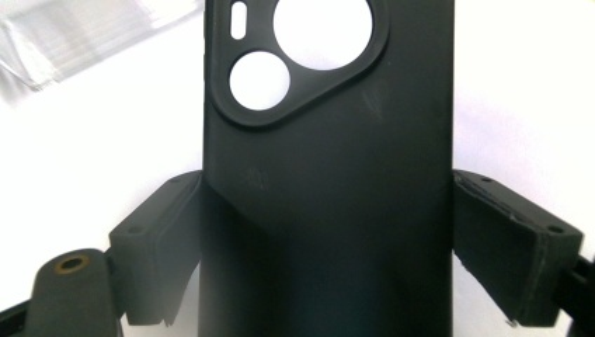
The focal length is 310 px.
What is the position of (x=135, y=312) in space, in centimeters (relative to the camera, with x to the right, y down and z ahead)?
(-3.5, 3.1, 6.5)

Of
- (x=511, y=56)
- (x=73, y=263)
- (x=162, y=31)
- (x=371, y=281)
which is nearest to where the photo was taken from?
(x=73, y=263)

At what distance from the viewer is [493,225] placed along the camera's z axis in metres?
0.071

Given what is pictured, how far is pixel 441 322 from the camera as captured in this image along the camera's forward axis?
0.277 ft

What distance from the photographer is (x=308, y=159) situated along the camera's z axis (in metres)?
0.082

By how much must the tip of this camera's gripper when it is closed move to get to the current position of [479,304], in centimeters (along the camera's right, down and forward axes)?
(7.9, 5.7, 3.4)

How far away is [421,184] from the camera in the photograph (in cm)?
8.3

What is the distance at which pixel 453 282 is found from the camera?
14.9 cm

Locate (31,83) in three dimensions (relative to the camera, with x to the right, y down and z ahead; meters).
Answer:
(-0.195, -0.063, 0.222)

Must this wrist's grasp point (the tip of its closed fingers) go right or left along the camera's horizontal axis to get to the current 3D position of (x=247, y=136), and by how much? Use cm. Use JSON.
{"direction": "left", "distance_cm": 2.2}

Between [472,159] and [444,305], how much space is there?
0.122 metres

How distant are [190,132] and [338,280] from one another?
0.493 feet

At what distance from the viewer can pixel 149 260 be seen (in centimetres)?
6.1

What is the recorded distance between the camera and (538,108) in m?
0.192

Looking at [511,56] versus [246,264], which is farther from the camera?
[511,56]

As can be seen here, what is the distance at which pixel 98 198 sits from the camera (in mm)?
180

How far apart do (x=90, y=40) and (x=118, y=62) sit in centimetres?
3.7

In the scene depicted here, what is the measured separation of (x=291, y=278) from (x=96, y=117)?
0.638 ft

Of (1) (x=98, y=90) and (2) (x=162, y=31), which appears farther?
(2) (x=162, y=31)

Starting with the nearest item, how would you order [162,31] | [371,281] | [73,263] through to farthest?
[73,263], [371,281], [162,31]

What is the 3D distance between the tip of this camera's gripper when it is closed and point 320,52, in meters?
0.145

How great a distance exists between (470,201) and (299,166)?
45 mm

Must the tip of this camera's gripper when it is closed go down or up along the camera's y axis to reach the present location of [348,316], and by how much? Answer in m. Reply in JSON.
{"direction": "down", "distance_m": 0.032}

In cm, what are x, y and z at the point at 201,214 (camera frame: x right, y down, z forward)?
(-2.6, 1.2, 8.5)

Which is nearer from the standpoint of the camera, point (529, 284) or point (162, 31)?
point (529, 284)

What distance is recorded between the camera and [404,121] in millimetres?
82

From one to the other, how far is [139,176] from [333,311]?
152 mm
